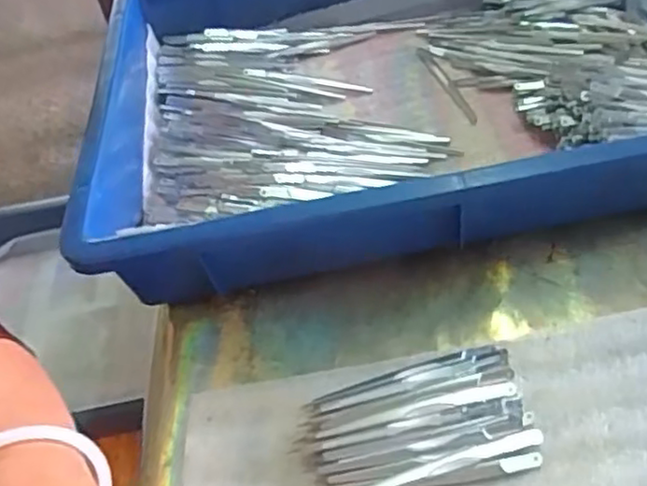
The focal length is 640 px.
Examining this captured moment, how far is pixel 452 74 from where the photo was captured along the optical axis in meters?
0.500

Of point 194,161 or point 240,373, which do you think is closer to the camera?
point 240,373

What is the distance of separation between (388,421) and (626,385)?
126 mm

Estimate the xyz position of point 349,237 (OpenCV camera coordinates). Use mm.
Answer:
(15, -3, 357)

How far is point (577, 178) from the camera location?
33.7cm

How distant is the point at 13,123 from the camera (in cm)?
149.5

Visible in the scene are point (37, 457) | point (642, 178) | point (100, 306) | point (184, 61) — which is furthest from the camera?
point (100, 306)

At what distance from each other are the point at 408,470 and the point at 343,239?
0.121 metres

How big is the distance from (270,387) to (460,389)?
0.105 metres

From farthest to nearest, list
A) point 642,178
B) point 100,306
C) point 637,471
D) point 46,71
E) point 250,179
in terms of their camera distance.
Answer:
point 46,71, point 100,306, point 250,179, point 642,178, point 637,471

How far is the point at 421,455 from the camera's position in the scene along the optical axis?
0.324m

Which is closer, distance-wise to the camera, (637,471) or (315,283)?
(637,471)

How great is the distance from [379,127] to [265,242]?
16.1 cm

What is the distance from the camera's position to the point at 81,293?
2.565ft

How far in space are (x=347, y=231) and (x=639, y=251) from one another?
0.598 feet

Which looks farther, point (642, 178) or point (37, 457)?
point (642, 178)

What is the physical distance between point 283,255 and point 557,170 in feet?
0.517

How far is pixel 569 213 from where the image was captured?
378 millimetres

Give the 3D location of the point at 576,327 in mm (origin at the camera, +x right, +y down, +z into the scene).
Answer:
(143, 48, 354)

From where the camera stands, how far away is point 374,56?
0.530 m

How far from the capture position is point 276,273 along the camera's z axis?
0.389 m

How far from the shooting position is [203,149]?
469 mm

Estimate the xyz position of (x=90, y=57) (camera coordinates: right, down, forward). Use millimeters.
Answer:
(-582, -468, 1643)
